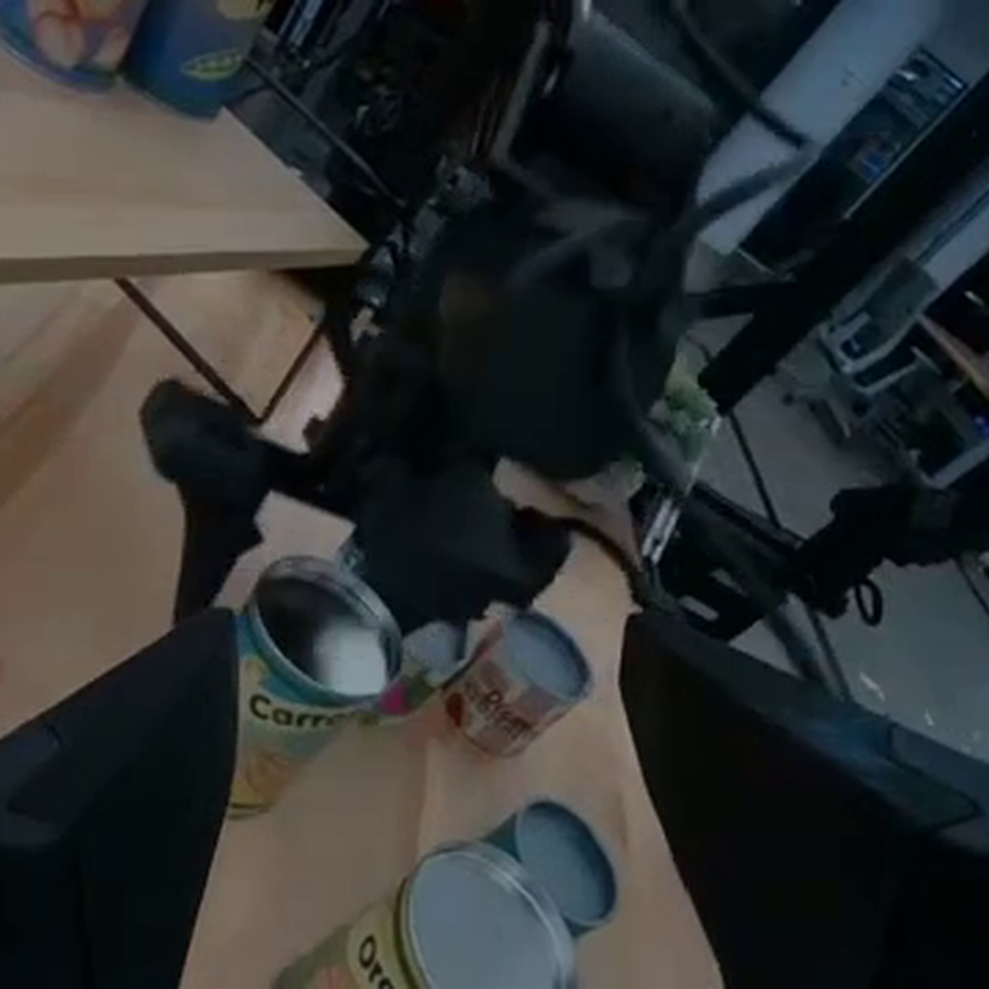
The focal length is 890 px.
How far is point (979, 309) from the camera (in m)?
4.560
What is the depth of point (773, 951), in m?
0.075
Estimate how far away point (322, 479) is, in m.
0.339
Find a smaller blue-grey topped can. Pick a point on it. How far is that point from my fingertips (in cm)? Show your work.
Where the fingertips would meet: pixel (445, 657), depth ≈ 11.0 cm
Smaller blue-grey topped can: pixel (542, 836), depth ≈ 44.0 cm
Forward = object depth − fingertip depth = 44.0 − 11.0 = 33.0 cm
Right of the fingertips ≈ 7.9 cm
Down from the fingertips ≈ 14.7 cm
Distance = √(forward² + right² + down²) = √(33.0² + 7.9² + 14.7²) = 37.0 cm
